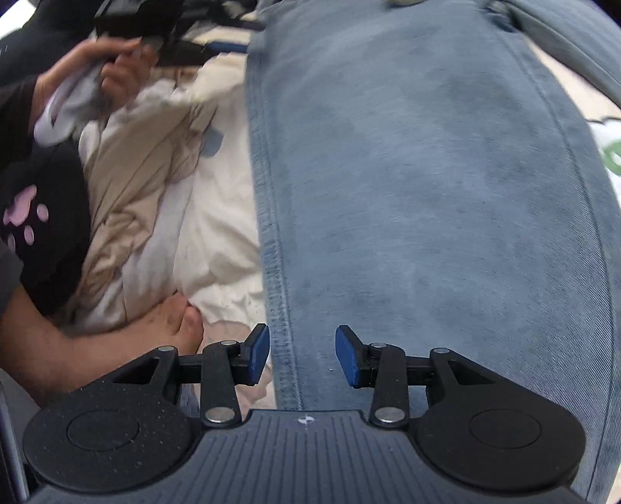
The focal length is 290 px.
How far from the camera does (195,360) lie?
0.282ft

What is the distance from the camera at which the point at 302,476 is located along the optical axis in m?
0.040

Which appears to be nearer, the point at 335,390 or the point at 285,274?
the point at 335,390

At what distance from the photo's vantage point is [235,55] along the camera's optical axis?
363 millimetres

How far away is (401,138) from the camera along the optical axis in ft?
0.617

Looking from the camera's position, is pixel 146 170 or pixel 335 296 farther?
pixel 146 170

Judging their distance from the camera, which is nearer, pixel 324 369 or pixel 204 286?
pixel 324 369

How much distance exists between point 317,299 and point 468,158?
14.4cm

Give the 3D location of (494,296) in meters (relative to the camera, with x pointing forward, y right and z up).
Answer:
(0.137, 0.109, -0.020)

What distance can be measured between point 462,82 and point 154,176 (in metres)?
0.312

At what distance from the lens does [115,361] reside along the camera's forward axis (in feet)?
0.754

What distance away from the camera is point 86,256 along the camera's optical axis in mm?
225

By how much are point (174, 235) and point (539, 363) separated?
31.8 centimetres

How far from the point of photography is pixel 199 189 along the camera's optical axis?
0.277m

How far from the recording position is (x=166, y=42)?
0.733 feet

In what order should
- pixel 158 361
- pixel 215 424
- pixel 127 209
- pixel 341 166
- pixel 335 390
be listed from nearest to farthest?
pixel 215 424 → pixel 158 361 → pixel 335 390 → pixel 341 166 → pixel 127 209

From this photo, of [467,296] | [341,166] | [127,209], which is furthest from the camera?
[127,209]

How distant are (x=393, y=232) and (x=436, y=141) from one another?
0.075m

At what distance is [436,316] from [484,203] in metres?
0.077

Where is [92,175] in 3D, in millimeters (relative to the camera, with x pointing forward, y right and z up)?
(228, -219, 89)

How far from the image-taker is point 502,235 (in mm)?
141

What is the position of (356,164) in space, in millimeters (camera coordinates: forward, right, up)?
(203, 39, 72)

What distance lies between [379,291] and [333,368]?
0.193 feet
